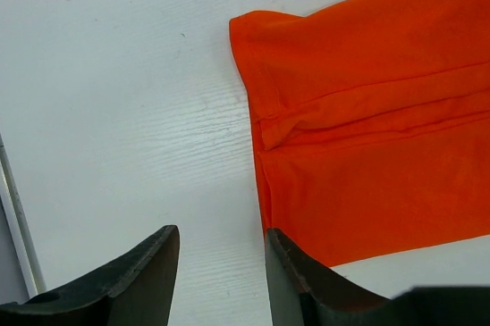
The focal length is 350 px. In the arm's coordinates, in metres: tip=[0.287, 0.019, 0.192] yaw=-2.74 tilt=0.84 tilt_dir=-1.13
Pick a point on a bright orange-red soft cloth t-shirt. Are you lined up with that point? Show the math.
Bright orange-red soft cloth t-shirt: at (385, 95)
Going straight down, the gripper lands at: (236, 203)
Gap right in the picture ≈ 0.124 m
Gap up in the picture ≈ 0.093 m
Picture right, in the arm's axes = (cos(yaw), sin(yaw)) = (cos(-2.74), sin(-2.74)) = (-0.920, -0.391)
Picture up, in the arm's axes = (-sin(yaw), cos(yaw)) = (0.391, -0.920)
Move = gap right * picture right + gap up * picture up = 0.124 * (-0.920, -0.391) + 0.093 * (0.391, -0.920) = (-0.078, -0.134) m
Goal = tip + move = (0.287, 0.019) + (-0.078, -0.134) = (0.209, -0.115) m
Distance to move = sqrt((-0.078)^2 + (-0.134)^2) = 0.155 m
Lined up (within 0.02 m)? 0.155 >= 0.02, so no
